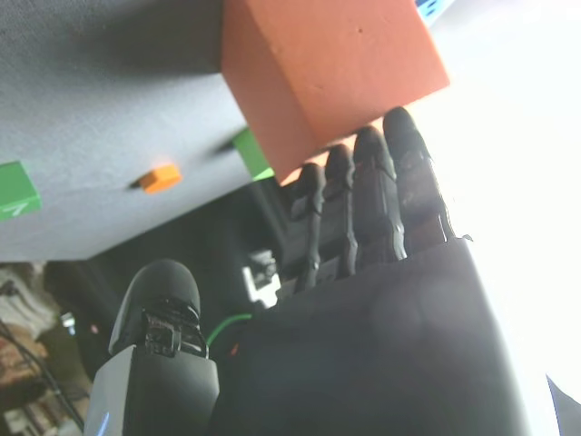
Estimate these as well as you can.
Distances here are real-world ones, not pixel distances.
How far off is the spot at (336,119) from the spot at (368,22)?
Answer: The straight-line distance between the spot at (368,22) and the spot at (336,119) is 0.066 metres.
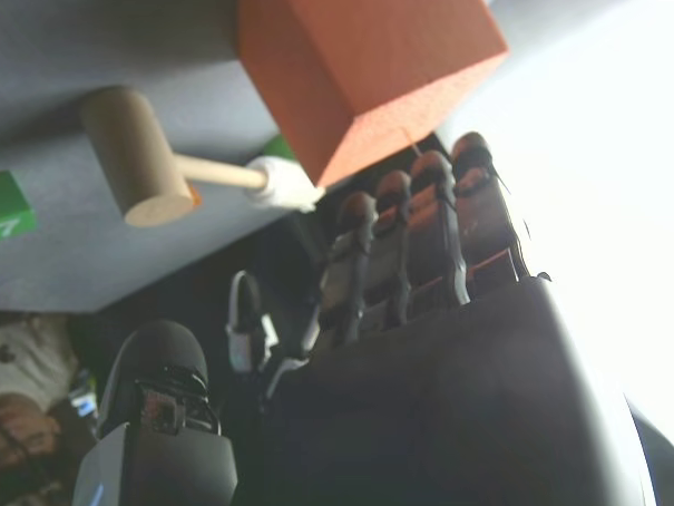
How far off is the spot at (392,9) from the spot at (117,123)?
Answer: The straight-line distance between the spot at (117,123) and the spot at (392,9) is 0.160 metres.
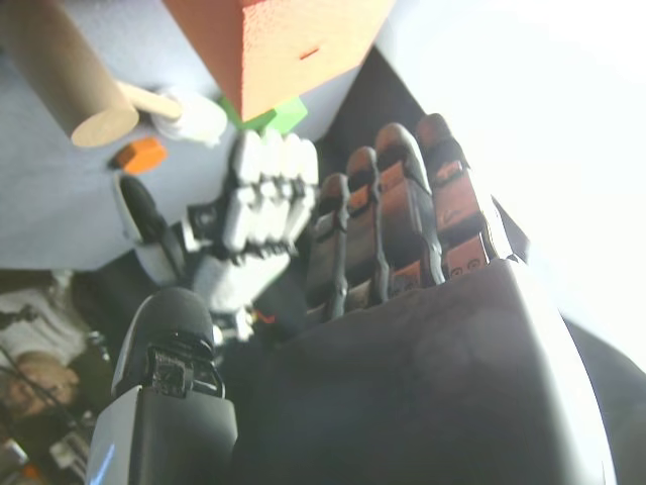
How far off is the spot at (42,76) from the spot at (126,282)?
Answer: The straight-line distance between the spot at (126,282) and the spot at (42,76) is 0.655 metres.
